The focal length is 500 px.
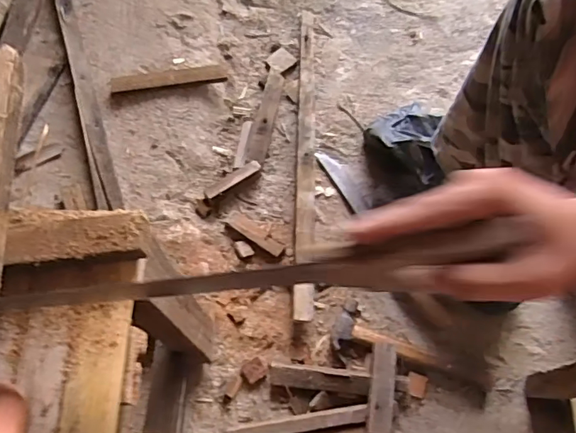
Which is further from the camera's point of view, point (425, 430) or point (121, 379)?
point (425, 430)

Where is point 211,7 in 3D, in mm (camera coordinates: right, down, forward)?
(-157, -429, 1020)

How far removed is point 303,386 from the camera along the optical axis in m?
0.732

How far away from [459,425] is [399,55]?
27.19 inches

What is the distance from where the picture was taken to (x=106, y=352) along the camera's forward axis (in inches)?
13.61

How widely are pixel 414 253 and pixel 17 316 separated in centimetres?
28.2

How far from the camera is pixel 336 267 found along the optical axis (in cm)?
27.2

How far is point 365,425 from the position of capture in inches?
27.44

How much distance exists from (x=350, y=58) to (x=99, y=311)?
79.0 cm

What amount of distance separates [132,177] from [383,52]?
1.815ft

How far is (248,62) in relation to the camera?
984mm

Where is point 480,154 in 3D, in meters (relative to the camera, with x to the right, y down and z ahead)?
(0.238, -0.077, 0.617)

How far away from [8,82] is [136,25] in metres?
0.664

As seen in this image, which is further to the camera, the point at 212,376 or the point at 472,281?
the point at 212,376

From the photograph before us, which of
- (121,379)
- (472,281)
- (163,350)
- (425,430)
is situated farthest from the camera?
(425,430)

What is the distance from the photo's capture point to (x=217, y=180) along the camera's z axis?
2.866ft

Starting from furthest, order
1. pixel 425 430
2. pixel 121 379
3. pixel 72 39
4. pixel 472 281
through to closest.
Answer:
pixel 72 39, pixel 425 430, pixel 121 379, pixel 472 281

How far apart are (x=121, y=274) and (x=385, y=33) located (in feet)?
2.759

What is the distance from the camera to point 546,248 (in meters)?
0.259

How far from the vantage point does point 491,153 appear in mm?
577

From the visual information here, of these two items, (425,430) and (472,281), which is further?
(425,430)

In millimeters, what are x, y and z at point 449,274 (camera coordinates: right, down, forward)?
(87, 31, 267)

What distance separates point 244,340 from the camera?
0.774m
